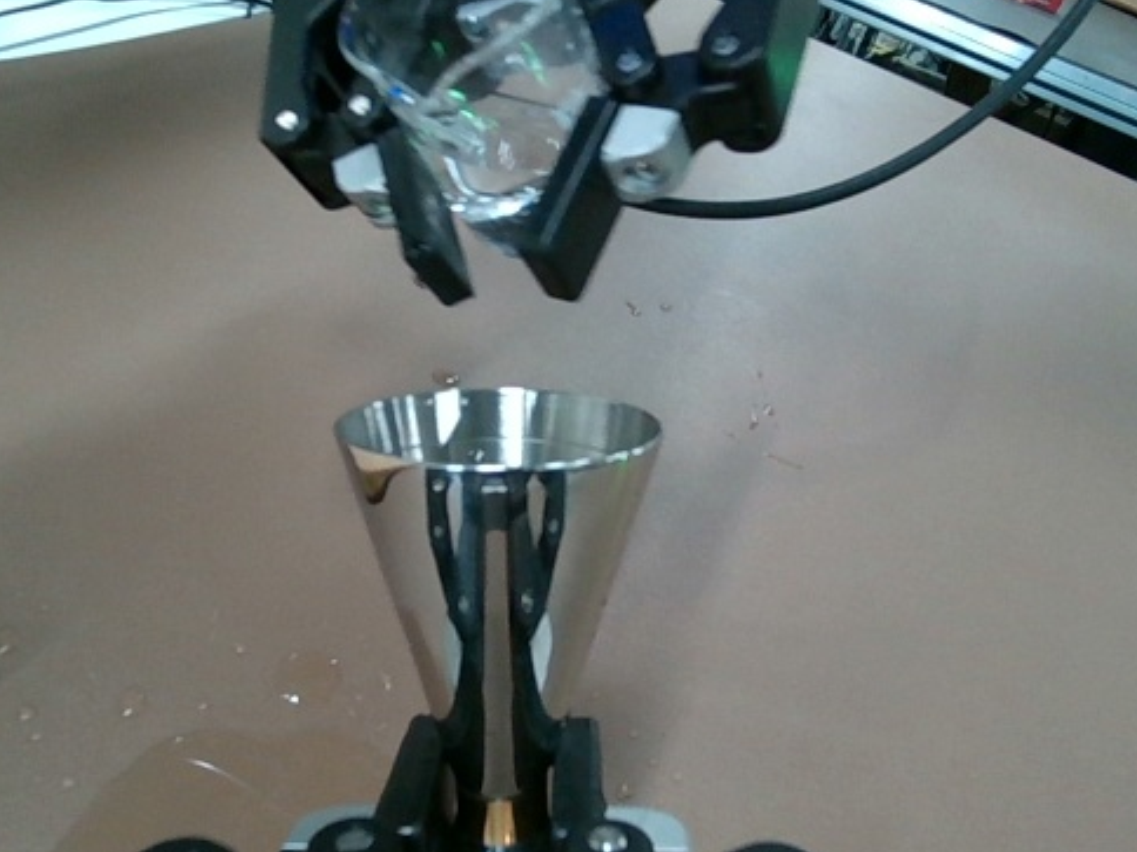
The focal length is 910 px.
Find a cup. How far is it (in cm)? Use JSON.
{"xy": [466, 29], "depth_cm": 19.5}
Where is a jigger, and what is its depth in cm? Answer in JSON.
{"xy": [496, 494], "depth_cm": 10.9}
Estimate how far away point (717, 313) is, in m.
0.476
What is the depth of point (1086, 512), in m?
0.424
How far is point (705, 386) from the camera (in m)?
0.420
